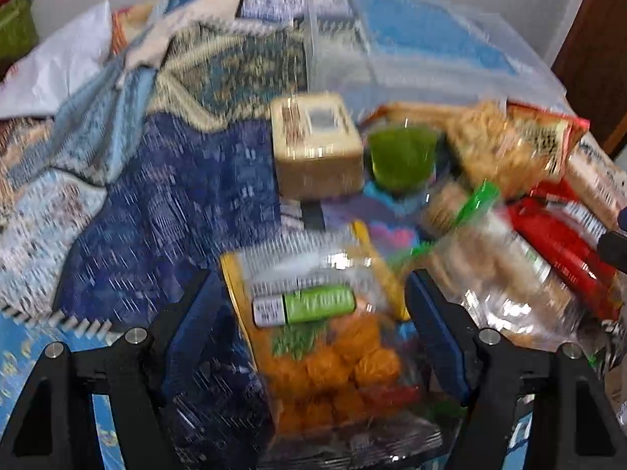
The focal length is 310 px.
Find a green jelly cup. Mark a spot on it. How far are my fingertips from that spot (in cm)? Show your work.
Where the fingertips would meet: at (313, 273), depth ≈ 13.1 cm
Green jelly cup: at (402, 152), depth ≈ 19.9 cm
Ahead = object depth − fingertip depth = 19.9 − 13.1 = 6.8 cm
Right of the fingertips ≈ 5.8 cm
Down from the fingertips ≈ -6.1 cm
Straight-line distance = √(ahead² + right² + down²) = √(6.8² + 5.8² + (-6.1)²) = 10.8 cm
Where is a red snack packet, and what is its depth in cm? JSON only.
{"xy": [575, 255], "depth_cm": 13.8}
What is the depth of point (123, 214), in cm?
19.4
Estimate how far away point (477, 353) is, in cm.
6.5
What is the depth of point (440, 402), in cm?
11.4
